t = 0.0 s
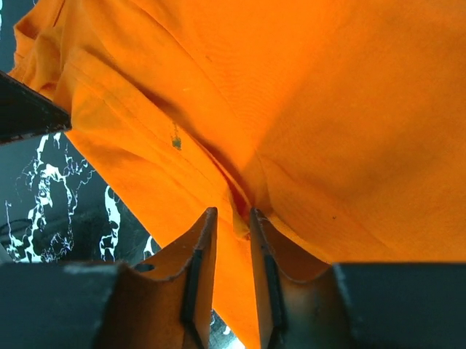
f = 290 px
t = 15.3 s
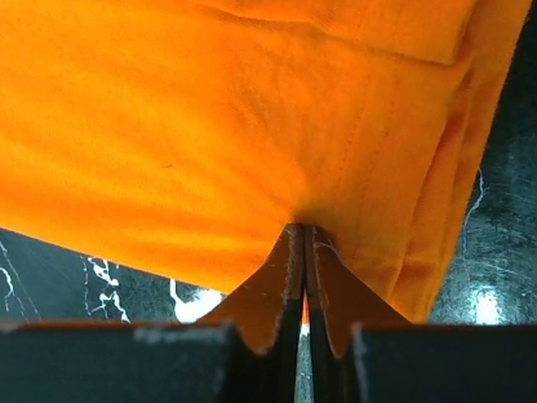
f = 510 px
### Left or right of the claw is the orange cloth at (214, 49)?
Left

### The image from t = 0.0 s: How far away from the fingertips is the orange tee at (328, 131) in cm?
6.3 cm

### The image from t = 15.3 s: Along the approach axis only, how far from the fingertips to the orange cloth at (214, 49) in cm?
2.6 cm

